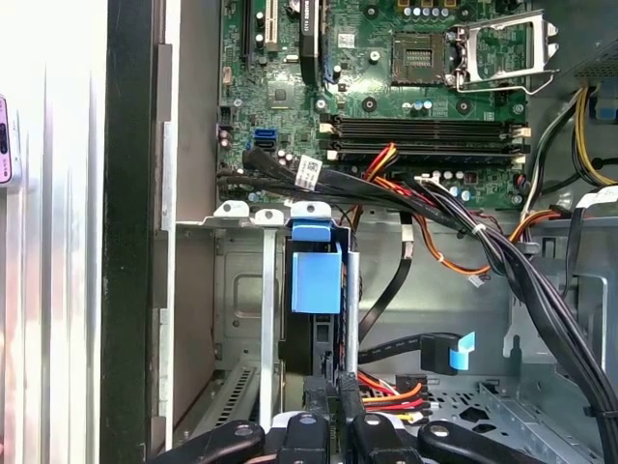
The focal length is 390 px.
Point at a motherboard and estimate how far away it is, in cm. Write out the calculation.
Position in the image: (329, 81)
Endpoints: (220, 104), (525, 104)
Apparent span = 525 - 220 = 305 px
True span ≈ 24.3 cm
Depth = focal length · true span / apparent span = 390 · 24.3 / 305 = 31.1 cm
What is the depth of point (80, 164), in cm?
32.5
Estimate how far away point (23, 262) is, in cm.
32.7
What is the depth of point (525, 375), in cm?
30.2
